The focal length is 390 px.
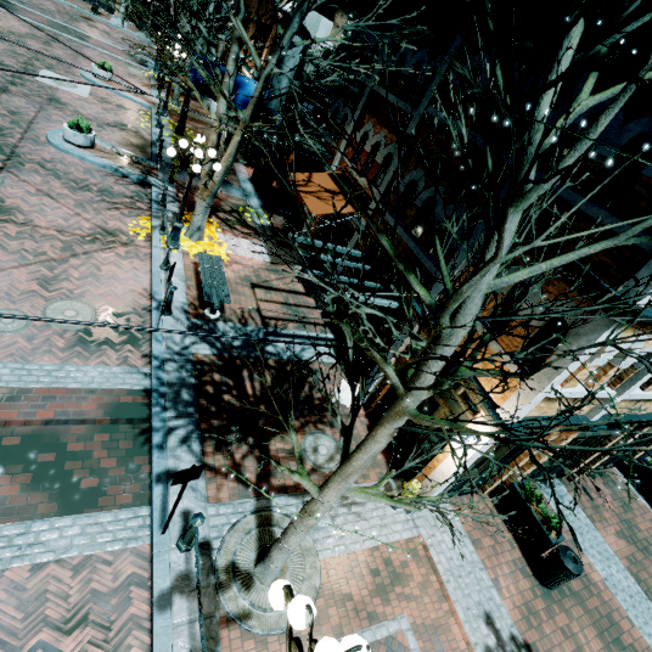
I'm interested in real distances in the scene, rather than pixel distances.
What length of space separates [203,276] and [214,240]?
3.33 m

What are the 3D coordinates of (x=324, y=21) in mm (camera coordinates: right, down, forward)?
(-56, -12014, 14773)

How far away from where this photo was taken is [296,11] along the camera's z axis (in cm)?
893

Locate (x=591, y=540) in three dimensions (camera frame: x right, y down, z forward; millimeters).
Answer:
(7343, 5884, 10733)

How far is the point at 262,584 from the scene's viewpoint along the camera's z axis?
261 inches

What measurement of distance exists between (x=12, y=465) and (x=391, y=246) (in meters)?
7.08

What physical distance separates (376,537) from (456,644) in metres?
2.17

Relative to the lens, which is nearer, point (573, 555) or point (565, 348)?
point (565, 348)

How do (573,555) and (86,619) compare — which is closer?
(86,619)

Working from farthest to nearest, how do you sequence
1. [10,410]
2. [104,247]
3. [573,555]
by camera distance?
[104,247]
[573,555]
[10,410]

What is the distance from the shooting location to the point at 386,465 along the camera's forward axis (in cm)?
967

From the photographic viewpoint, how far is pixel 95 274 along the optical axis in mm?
10489

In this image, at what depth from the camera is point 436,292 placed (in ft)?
28.5

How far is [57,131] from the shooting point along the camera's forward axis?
49.3 ft

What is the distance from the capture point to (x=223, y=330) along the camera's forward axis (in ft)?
35.3

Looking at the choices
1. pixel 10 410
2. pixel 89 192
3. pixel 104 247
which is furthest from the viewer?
pixel 89 192

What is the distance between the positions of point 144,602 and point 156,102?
2514 cm

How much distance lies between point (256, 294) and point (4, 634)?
9084 millimetres

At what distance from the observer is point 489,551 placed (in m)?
9.06

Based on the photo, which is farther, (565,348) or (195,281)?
(195,281)

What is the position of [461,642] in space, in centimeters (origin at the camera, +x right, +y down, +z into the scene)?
(250, 577, 731)

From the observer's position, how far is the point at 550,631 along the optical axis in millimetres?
8213

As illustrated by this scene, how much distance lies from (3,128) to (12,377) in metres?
11.5
